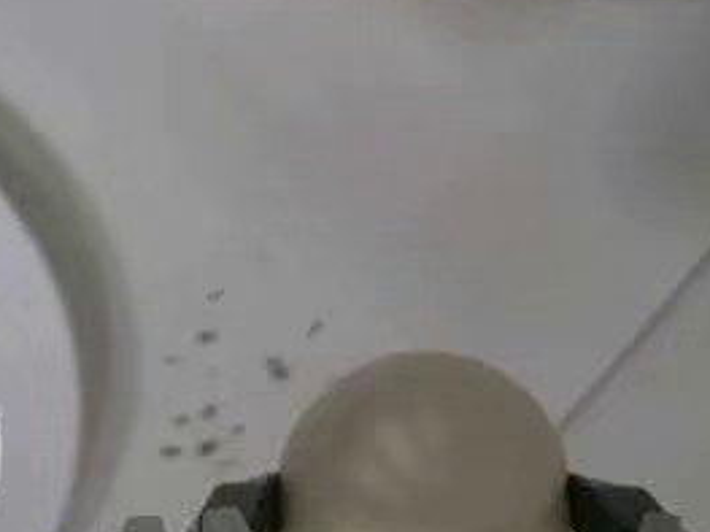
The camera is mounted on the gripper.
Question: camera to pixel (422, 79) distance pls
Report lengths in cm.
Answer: 45.6 cm

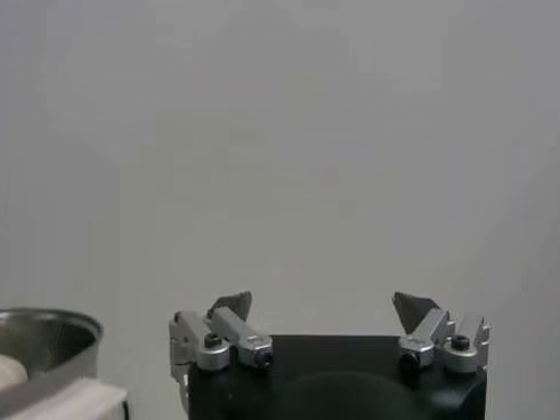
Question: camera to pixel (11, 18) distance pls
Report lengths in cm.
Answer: 71.1 cm

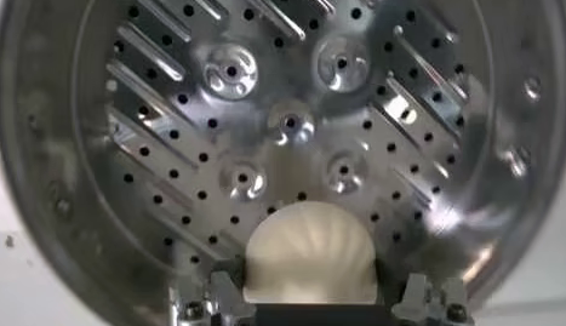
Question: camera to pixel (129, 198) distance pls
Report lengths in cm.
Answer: 28.4 cm

